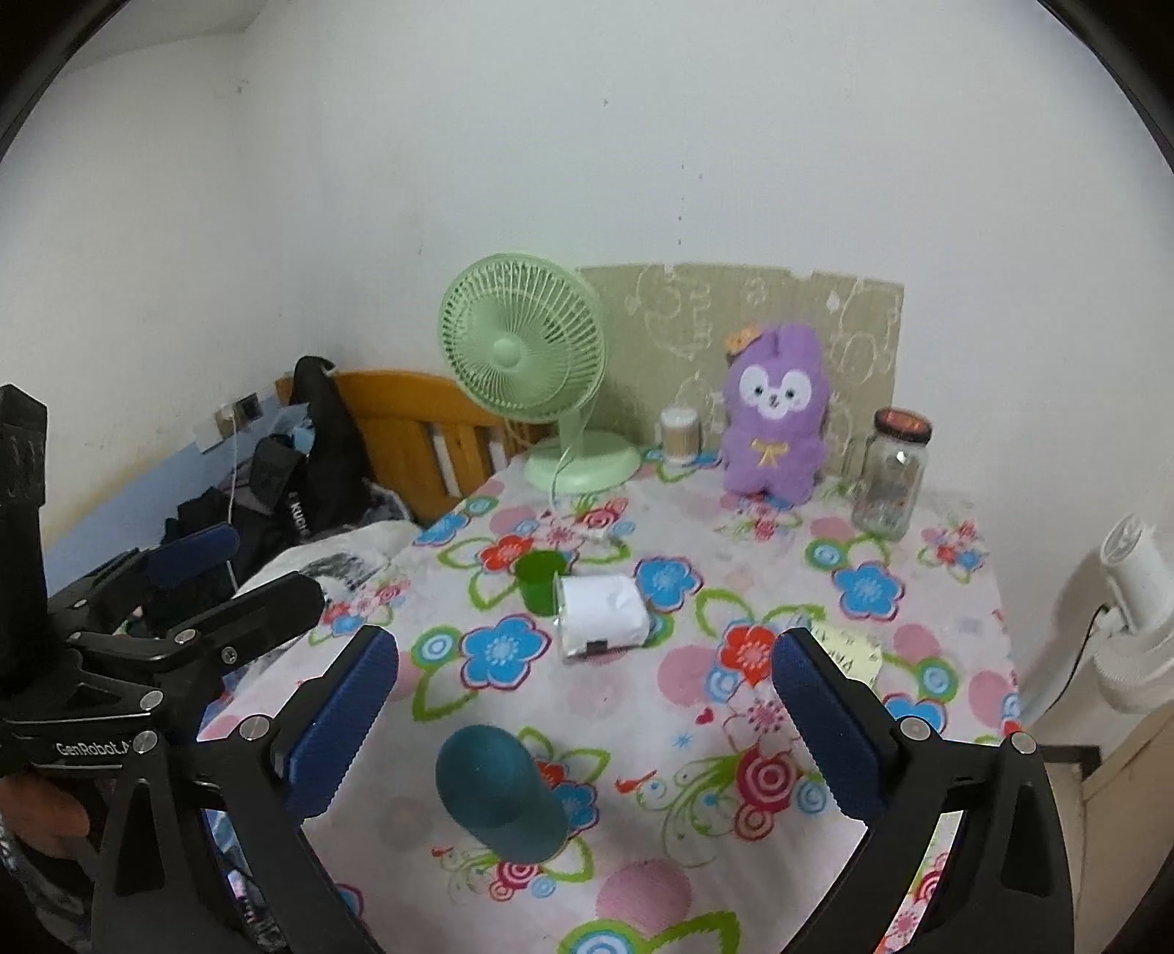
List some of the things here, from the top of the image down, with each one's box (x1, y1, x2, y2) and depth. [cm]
green electric fan: [439, 254, 641, 497]; 46.2 cm
purple plush toy: [721, 324, 831, 505]; 49.4 cm
black bag: [290, 356, 373, 534]; 94.0 cm
wooden chair: [334, 371, 549, 527]; 91.5 cm
white cylindrical container: [660, 406, 701, 465]; 61.2 cm
glass jar: [844, 407, 932, 541]; 41.6 cm
green cup: [513, 550, 567, 617]; 43.9 cm
white paper roll: [555, 575, 651, 658]; 34.6 cm
pale yellow sticky note: [811, 622, 883, 687]; 26.5 cm
teal cup: [435, 724, 569, 864]; 18.5 cm

